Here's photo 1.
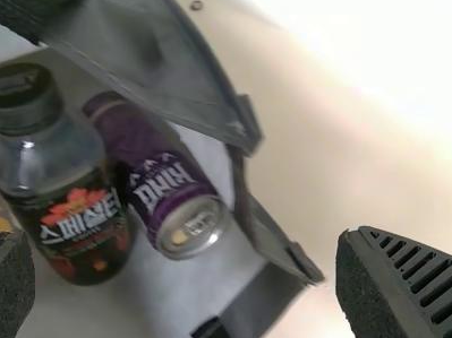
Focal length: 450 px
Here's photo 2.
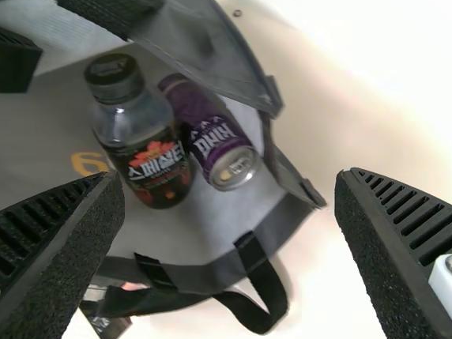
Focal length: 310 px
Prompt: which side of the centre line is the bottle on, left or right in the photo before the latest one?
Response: Left

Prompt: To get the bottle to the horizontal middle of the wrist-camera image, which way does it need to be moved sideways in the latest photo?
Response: Right

